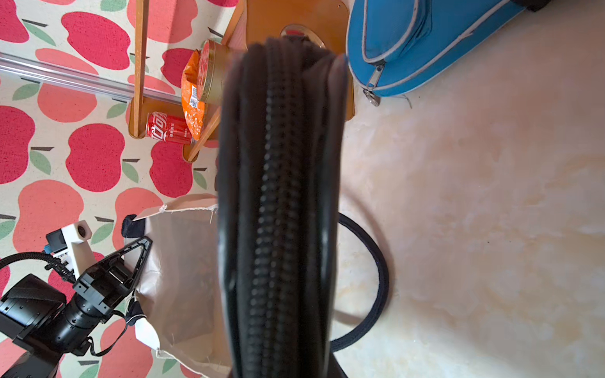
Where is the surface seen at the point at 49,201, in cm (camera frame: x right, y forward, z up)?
(-67.9, 64.3, -3.1)

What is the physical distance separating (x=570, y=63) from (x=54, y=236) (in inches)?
24.59

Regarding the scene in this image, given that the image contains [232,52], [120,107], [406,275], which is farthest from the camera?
[120,107]

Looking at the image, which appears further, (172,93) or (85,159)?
(172,93)

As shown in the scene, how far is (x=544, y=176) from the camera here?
21.9cm

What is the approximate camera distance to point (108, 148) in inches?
28.97

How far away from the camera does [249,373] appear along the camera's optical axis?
0.181 ft

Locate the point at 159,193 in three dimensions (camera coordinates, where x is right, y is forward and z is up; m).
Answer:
(-0.457, 0.799, -0.012)

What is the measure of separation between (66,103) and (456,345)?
0.994m

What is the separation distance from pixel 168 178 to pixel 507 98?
843mm

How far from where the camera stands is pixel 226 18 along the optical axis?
559 millimetres

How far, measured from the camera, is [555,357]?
202mm

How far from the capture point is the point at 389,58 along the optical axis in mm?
301

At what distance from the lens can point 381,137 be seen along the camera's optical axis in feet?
1.167

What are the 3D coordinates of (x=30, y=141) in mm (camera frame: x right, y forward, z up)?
(-725, 637, 117)

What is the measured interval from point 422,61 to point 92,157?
0.848 meters

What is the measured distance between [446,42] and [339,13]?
0.222 meters

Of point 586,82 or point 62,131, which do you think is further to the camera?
point 62,131

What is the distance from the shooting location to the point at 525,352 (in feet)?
0.707

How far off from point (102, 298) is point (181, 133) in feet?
1.395

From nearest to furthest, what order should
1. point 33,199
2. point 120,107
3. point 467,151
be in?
point 467,151, point 33,199, point 120,107

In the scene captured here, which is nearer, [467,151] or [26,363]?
[467,151]

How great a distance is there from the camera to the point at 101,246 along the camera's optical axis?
0.697 metres
